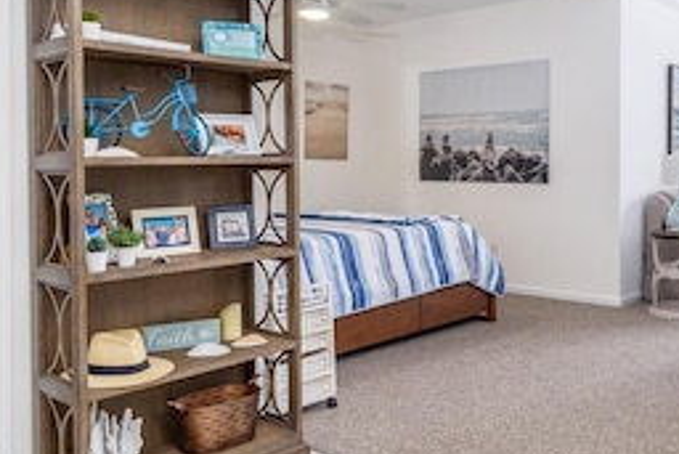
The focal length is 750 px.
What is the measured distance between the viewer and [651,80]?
18.7 feet

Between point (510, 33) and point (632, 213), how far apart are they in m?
1.83

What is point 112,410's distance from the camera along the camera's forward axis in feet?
9.04

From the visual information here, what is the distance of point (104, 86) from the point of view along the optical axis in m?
2.62

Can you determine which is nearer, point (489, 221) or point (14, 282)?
point (14, 282)

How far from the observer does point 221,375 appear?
119 inches

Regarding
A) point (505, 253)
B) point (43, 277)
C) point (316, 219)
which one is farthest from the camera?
point (505, 253)

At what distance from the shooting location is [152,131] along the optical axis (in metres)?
2.73

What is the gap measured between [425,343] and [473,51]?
116 inches

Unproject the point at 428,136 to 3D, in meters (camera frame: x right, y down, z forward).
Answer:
(0.85, -0.84, 6.80)

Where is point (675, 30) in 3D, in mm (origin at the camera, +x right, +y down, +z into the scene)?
(2920, -1710, 6010)

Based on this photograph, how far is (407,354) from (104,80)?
244 centimetres

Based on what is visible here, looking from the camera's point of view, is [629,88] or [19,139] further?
[629,88]

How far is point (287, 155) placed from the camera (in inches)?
111

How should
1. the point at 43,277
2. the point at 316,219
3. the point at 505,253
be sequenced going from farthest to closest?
the point at 505,253 > the point at 316,219 > the point at 43,277

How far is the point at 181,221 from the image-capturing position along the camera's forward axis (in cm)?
275

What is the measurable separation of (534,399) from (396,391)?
0.68 m

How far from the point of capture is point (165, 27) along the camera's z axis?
9.02ft

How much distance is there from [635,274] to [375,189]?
8.84 ft

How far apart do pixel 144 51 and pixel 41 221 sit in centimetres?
63

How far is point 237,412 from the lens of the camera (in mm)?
2764

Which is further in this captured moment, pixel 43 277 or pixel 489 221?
pixel 489 221

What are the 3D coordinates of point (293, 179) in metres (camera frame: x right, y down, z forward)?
(-0.15, -0.18, 2.83)
